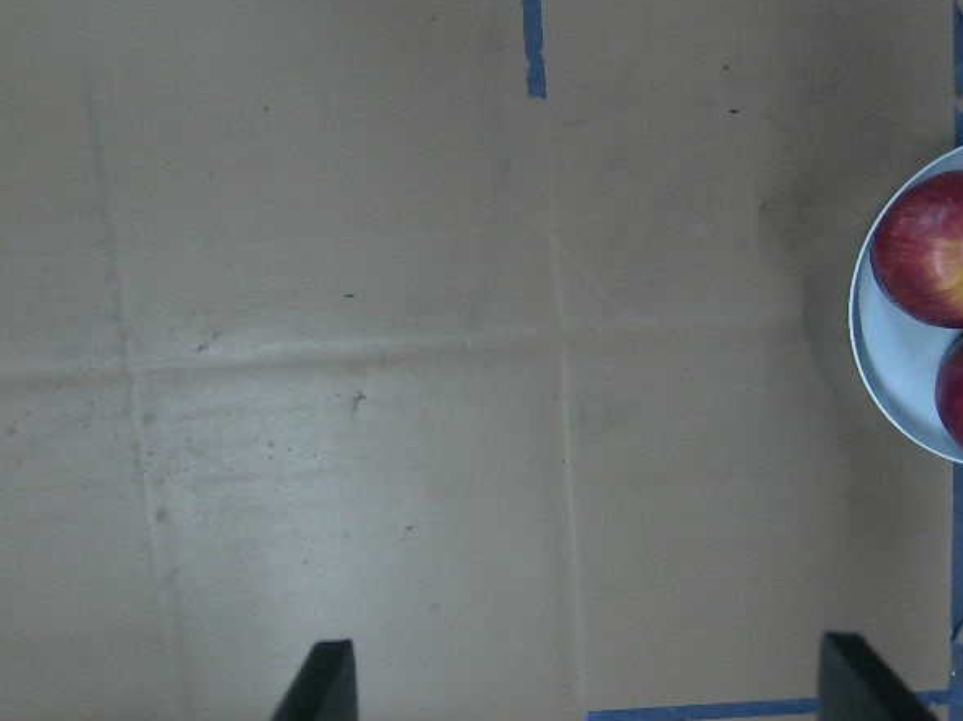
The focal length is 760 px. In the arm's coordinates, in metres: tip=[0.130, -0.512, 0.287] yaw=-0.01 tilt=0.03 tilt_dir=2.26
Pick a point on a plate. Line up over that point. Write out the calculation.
Plate: pixel (900, 352)
Going straight down, the gripper lands at: (558, 445)
Gap right in the image ≈ 0.194 m
Gap up in the image ≈ 0.052 m
Image right, in the arm's axes = (cos(yaw), sin(yaw)) = (cos(-0.01), sin(-0.01)) = (1.000, -0.010)
Image up, in the arm's axes = (-sin(yaw), cos(yaw)) = (0.010, 1.000)
Move = gap right · image right + gap up · image up = 0.194 · (1.000, -0.010) + 0.052 · (0.010, 1.000) = (0.195, 0.050) m
Target = tip + move = (0.130, -0.512) + (0.195, 0.050) = (0.325, -0.462) m
Distance to move = √(0.195² + 0.050²) = 0.201 m
Already lined up (within 0.02 m)? 0.201 ≥ 0.02, so no
